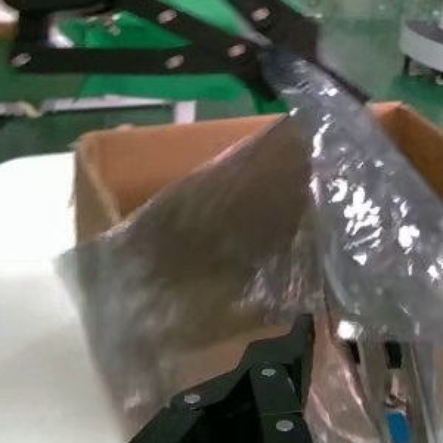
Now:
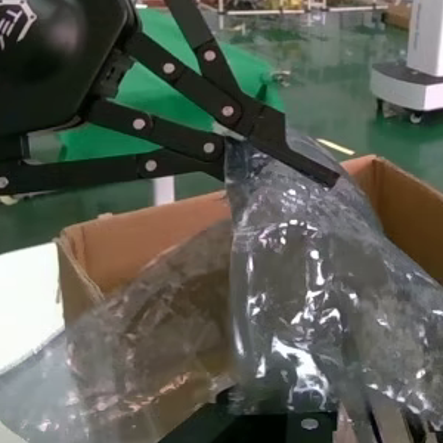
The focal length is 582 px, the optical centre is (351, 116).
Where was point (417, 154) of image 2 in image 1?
[437, 116]
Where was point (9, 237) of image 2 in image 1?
[31, 145]
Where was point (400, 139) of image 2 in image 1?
[423, 99]
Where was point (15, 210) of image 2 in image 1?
[38, 123]
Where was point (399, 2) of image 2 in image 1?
out of view
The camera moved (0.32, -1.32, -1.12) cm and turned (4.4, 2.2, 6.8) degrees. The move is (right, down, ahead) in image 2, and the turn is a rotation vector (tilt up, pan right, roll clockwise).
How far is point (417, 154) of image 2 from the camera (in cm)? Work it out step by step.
Same point in image 1: (437, 116)
Lens distortion: small
Corrected for the turn = (437, 116) rotated by (-4.4, -2.2, -6.8) degrees = (417, 152)
Disparity in y = 152 - 154 = -2 px, too small to triangulate
Depth ≈ 288.3 cm
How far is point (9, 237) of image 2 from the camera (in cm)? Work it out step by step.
Same point in image 1: (31, 145)
Lens distortion: too large to triangulate
Depth ≈ 203.7 cm
